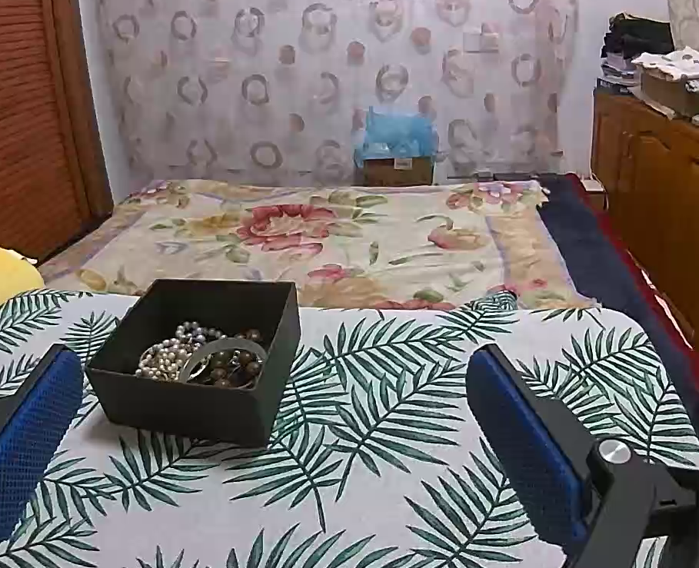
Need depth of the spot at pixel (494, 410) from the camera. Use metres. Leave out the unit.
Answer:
0.097
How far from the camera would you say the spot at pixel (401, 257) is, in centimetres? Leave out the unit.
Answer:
112.7
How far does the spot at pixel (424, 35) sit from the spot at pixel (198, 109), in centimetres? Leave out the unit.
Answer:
111.9
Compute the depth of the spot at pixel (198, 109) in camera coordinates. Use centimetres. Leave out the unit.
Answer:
207.0
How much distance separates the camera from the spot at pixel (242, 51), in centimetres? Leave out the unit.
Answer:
192.5
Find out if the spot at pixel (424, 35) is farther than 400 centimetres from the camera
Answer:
No.
